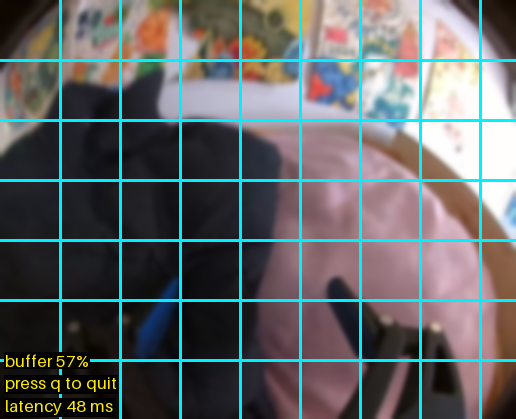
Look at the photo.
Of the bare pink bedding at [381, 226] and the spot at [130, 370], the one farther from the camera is the bare pink bedding at [381, 226].
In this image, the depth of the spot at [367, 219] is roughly 15.6 centimeters.
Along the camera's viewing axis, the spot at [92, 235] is 11.4 centimeters out.
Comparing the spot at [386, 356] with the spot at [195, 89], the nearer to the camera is the spot at [386, 356].
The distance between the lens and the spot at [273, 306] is 13.7 centimeters.
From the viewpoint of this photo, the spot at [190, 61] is 26.5 centimeters away.
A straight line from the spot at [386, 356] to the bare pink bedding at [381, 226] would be 12.7 centimeters long.
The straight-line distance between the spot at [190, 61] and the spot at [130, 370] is 42.0 centimeters.
